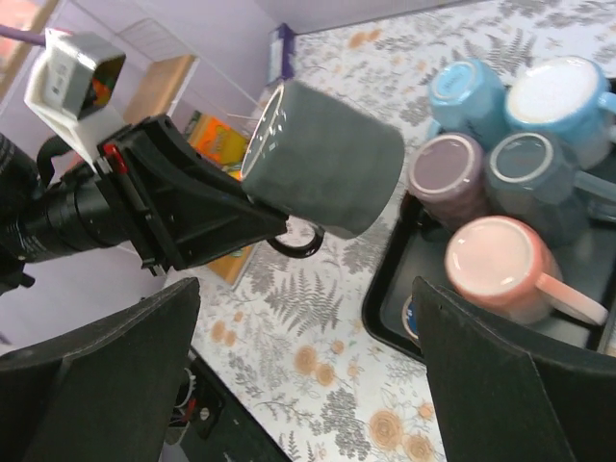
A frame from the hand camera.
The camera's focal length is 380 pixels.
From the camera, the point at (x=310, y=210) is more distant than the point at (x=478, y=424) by 15.9 cm.
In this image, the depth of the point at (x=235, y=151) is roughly 76.9 cm.
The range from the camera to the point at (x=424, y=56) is 59.5 cm.
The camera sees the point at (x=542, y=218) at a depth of 33.3 cm.
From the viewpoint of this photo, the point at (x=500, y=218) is 33.6 cm away.
